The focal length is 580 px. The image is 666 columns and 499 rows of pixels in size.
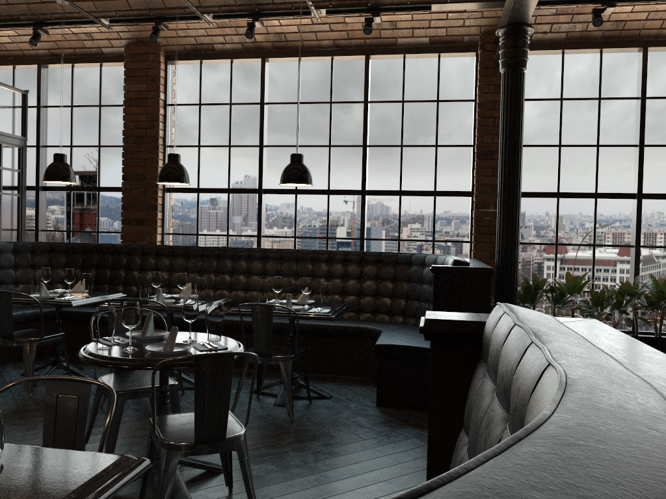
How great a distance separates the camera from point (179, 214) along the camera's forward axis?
7067 millimetres

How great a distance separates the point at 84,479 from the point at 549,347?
114 centimetres

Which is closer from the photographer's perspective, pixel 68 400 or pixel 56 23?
pixel 68 400

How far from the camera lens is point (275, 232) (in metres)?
6.86

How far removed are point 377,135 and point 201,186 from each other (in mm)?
2209

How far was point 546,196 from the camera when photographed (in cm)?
631

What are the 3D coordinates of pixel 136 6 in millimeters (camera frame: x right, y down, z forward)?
(-1920, -2371, 5628)

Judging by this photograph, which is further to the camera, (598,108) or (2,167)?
(2,167)

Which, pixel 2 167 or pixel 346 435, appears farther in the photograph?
pixel 2 167

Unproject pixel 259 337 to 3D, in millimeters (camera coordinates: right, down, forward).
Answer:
(-543, 648, 4241)

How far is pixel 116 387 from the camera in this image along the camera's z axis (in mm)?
3306

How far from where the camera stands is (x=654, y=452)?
1.52 feet

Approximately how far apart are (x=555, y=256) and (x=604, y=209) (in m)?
0.71

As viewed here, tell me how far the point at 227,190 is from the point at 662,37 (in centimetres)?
502

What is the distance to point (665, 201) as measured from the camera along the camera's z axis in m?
6.12

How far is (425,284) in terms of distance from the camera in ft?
18.6

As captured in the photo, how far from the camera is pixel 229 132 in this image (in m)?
6.93

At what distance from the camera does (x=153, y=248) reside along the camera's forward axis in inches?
257

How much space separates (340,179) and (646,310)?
143 inches

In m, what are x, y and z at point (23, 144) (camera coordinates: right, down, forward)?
(-3.86, -1.31, 7.18)

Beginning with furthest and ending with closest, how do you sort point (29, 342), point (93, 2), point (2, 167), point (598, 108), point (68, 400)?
point (2, 167) → point (598, 108) → point (93, 2) → point (29, 342) → point (68, 400)

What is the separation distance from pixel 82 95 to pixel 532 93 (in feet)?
17.8

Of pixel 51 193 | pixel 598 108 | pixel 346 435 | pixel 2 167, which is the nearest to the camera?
pixel 346 435
